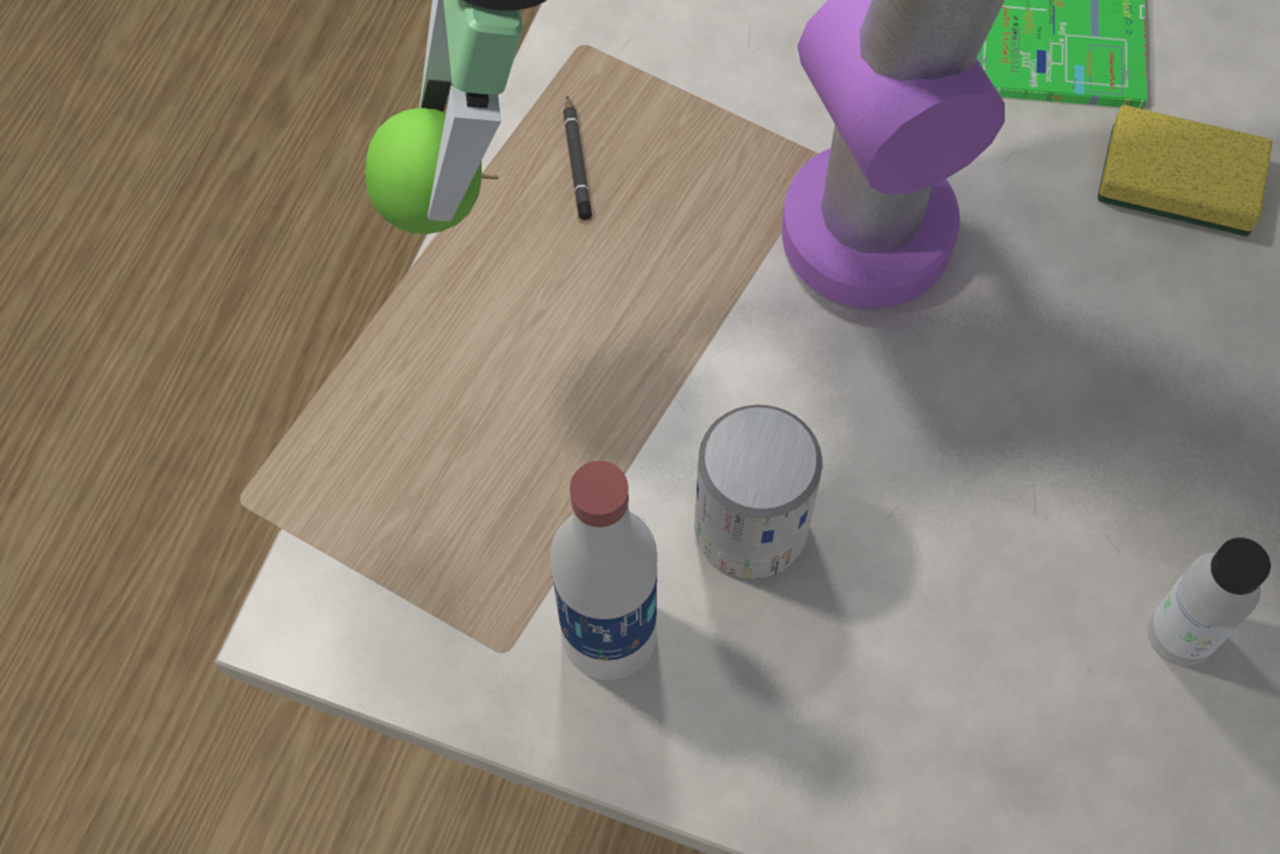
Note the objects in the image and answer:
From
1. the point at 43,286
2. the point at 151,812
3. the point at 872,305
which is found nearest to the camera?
the point at 872,305

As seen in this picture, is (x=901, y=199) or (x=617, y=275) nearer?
(x=901, y=199)

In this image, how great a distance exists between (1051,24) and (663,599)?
539mm

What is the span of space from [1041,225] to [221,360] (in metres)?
1.26

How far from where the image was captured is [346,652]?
1.06m

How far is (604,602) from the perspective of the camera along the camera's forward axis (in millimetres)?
926

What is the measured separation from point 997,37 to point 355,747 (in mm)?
1111

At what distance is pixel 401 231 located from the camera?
2229 mm

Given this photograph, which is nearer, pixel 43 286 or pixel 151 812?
pixel 151 812

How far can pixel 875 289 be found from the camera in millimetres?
1138

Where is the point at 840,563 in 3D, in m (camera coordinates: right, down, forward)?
(0.129, 0.088, 1.085)

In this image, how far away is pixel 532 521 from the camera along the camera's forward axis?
1.10 m

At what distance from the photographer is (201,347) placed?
215.5cm

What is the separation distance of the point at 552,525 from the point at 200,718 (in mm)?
996

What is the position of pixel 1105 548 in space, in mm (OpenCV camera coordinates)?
(301, 79, 1088)

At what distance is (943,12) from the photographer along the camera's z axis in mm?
933

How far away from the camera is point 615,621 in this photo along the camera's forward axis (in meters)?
0.95

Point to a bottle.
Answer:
[605, 577]
